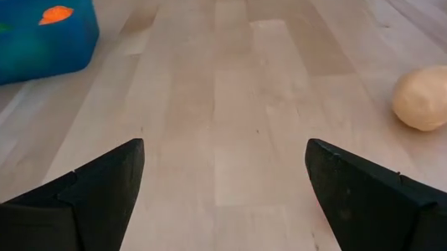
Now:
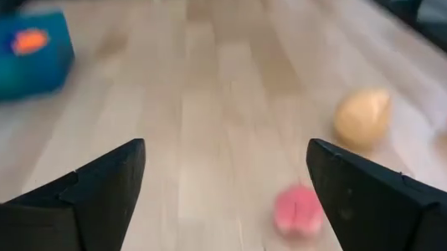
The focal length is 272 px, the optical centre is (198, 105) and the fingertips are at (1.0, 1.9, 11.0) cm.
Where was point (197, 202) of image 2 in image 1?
[235, 187]
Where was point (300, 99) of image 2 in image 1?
[349, 79]
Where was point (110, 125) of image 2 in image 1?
[138, 106]
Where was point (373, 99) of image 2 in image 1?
[444, 76]
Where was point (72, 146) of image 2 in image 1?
[98, 127]
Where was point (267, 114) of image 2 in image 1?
[311, 95]
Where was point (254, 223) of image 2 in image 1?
[299, 211]
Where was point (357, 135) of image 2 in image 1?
[421, 118]
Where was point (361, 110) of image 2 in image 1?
[427, 90]
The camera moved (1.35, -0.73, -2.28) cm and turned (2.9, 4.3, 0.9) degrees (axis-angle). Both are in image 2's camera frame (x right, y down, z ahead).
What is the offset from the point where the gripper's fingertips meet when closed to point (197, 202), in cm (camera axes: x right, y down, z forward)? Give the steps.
In image 1: (235, 187)
Lens distortion: small
Corrected for the turn = (235, 187) rotated by (-2.9, -4.3, -0.9) degrees = (216, 201)
Disparity in x = 216 − 197 = 19 px
Pixels from centre = 216 − 198 = 18 px
Depth = (focal length × move right − pixels from centre × move ahead) / disparity = (272 × 1.35 − 18 × (-2.28)) / 19 = (367.2 − (-41.04)) / 19 = 408.24 / 19 = 21.5 cm
Right of the camera = (x − centre x) × depth / focal length = (197 − 198) × 21.5 / 272 = -0.1 cm
Down from the camera = (y − centre y) × depth / focal length = (202 − 105) × 21.5 / 272 = 7.7 cm
Offset = (right, down, depth) − fingertips = (-0.1, 7.7, 21.5) − (1.0, 1.9, 11.0) = (-1.1, 5.8, 10.5) cm
Would the fingertips close on that exact spot? no
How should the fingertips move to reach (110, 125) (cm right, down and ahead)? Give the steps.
In image 1: (138, 106)
Lens distortion: small
Corrected for the turn = (138, 106) rotated by (-2.9, -4.3, -0.9) degrees = (116, 121)
Disparity in x = 116 − 110 = 6 px, too small to triangulate
Depth ≈ 29.2 cm
Right of the camera = (x − centre x) × depth / focal length = (110 − 198) × 29.2 / 272 = -9.4 cm
Down from the camera = (y − centre y) × depth / focal length = (125 − 105) × 29.2 / 272 = 2.1 cm
Offset = (right, down, depth) − fingertips = (-9.4, 2.1, 29.2) − (1.0, 1.9, 11.0) = (-10.4, 0.2, 18.2) cm
Would the fingertips close on that exact spot? no
